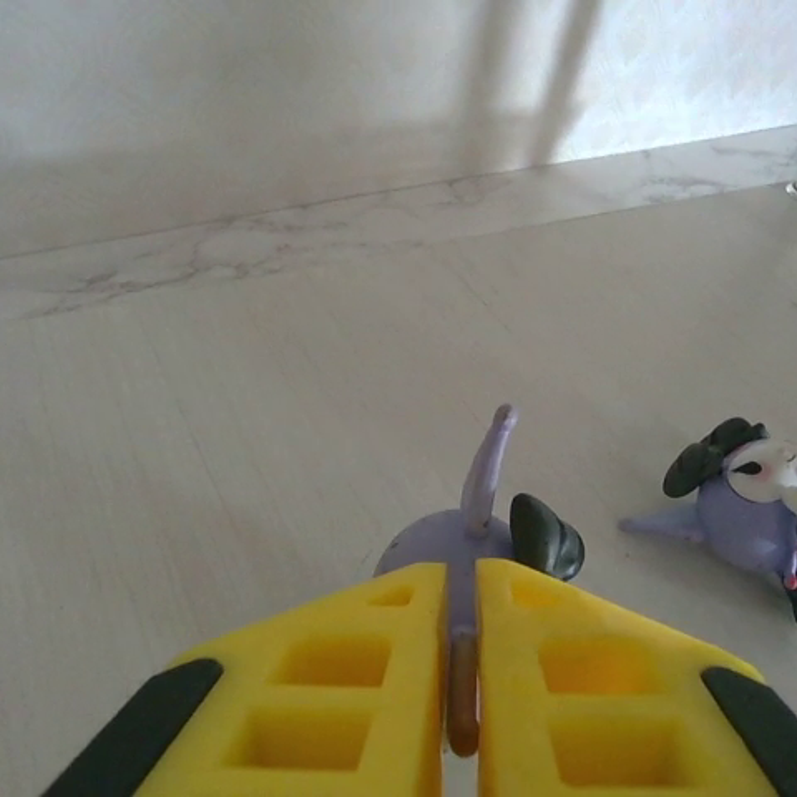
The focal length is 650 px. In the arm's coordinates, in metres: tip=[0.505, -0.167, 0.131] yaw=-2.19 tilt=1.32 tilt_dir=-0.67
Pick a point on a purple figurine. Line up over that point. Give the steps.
Purple figurine: pixel (464, 535)
Going straight down, the gripper lands at: (415, 728)
Error right in the picture ≈ 0.001 m
Error up in the picture ≈ 0.016 m
Picture right, in the arm's axes = (cos(yaw), sin(yaw)) = (cos(-2.19), sin(-2.19)) = (-0.580, -0.814)
Picture up, in the arm's axes = (-sin(yaw), cos(yaw)) = (0.814, -0.580)
Move = error right × picture right + error up × picture up = 0.001 × (-0.580, -0.814) + 0.016 × (0.814, -0.580) = (0.012, -0.010) m
Goal = tip + move = (0.505, -0.167) + (0.012, -0.010) = (0.517, -0.177) m
Length of the move = √(0.012² + (-0.010)²) = 0.016 m
Lined up already (within 0.02 m)? 0.016 < 0.02, so yes
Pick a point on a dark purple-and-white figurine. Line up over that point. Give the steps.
Dark purple-and-white figurine: pixel (769, 510)
Going straight down, the gripper lands at: (415, 728)
Error right in the picture ≈ 0.080 m
Error up in the picture ≈ 0.046 m
Picture right, in the arm's axes = (cos(yaw), sin(yaw)) = (cos(-2.19), sin(-2.19)) = (-0.580, -0.814)
Picture up, in the arm's axes = (-sin(yaw), cos(yaw)) = (0.814, -0.580)
Move = error right × picture right + error up × picture up = 0.080 × (-0.580, -0.814) + 0.046 × (0.814, -0.580) = (-0.009, -0.092) m
Goal = tip + move = (0.505, -0.167) + (-0.009, -0.092) = (0.496, -0.259) m
Length of the move = √((-0.009)² + (-0.092)²) = 0.092 m
Lined up already (within 0.02 m)? 0.092 ≥ 0.02, so no
